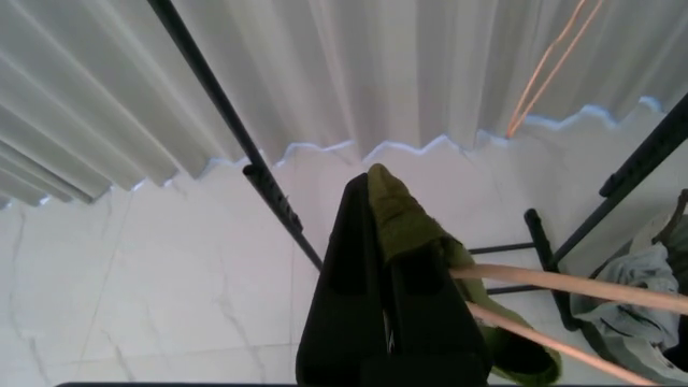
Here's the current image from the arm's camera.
distance camera the spot at column 253, row 295
Reply in plain English. I'd say 1.28 m.
distance camera the spot at column 303, row 117
Reply in plain English. I'd say 1.39 m.
distance camera the spot at column 114, row 106
Reply in plain English. I'd say 1.25 m.
distance camera the spot at column 16, row 198
Reply in plain English. I'd say 1.62 m.
distance camera the spot at column 202, row 344
Reply in plain English. I'd say 1.22 m.
distance camera the spot at column 524, row 174
Reply in plain English. I'd say 1.34 m.
